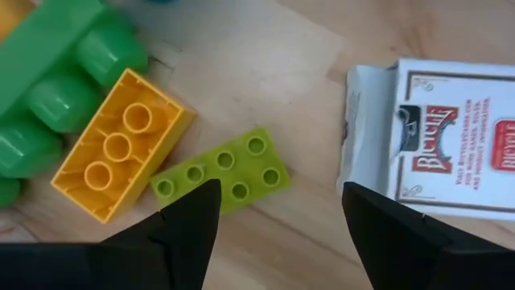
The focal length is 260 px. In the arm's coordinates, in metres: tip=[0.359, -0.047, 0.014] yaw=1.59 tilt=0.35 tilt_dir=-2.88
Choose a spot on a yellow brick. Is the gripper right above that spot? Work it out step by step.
Yellow brick: at (121, 142)
Going straight down, the gripper lands at: (282, 184)
Offset right in the image: about -0.074 m
Offset up in the image: about 0.019 m
Image right, in the arm's axes = (cos(yaw), sin(yaw)) = (cos(1.59), sin(1.59)) = (-0.019, 1.000)
Image up, in the arm's axes = (-sin(yaw), cos(yaw)) = (-1.000, -0.019)
Move = offset right * image right + offset up * image up = -0.074 * (-0.019, 1.000) + 0.019 * (-1.000, -0.019) = (-0.018, -0.074) m
New position = tip + move = (0.359, -0.047) + (-0.018, -0.074) = (0.341, -0.121) m
Length of the move = sqrt((-0.018)^2 + (-0.074)^2) = 0.076 m
Lined up (within 0.02 m)? 0.076 >= 0.02, so no
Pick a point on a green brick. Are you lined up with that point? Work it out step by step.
Green brick: at (55, 80)
Going straight down, the gripper lands at: (282, 184)
Offset right in the image: about -0.100 m
Offset up in the image: about 0.047 m
Image right, in the arm's axes = (cos(yaw), sin(yaw)) = (cos(1.59), sin(1.59)) = (-0.019, 1.000)
Image up, in the arm's axes = (-sin(yaw), cos(yaw)) = (-1.000, -0.019)
Move = offset right * image right + offset up * image up = -0.100 * (-0.019, 1.000) + 0.047 * (-1.000, -0.019) = (-0.045, -0.101) m
New position = tip + move = (0.359, -0.047) + (-0.045, -0.101) = (0.314, -0.148) m
Length of the move = sqrt((-0.045)^2 + (-0.101)^2) = 0.111 m
Lined up (within 0.02 m)? 0.111 >= 0.02, so no
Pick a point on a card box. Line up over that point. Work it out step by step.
Card box: at (451, 145)
Going straight down, the gripper lands at: (282, 184)
Offset right in the image: about 0.072 m
Offset up in the image: about 0.020 m
Image right, in the arm's axes = (cos(yaw), sin(yaw)) = (cos(1.59), sin(1.59)) = (-0.019, 1.000)
Image up, in the arm's axes = (-sin(yaw), cos(yaw)) = (-1.000, -0.019)
Move = offset right * image right + offset up * image up = 0.072 * (-0.019, 1.000) + 0.020 * (-1.000, -0.019) = (-0.021, 0.072) m
New position = tip + move = (0.359, -0.047) + (-0.021, 0.072) = (0.338, 0.025) m
Length of the move = sqrt((-0.021)^2 + 0.072^2) = 0.075 m
Lined up before moving (within 0.02 m)? 0.075 >= 0.02, so no
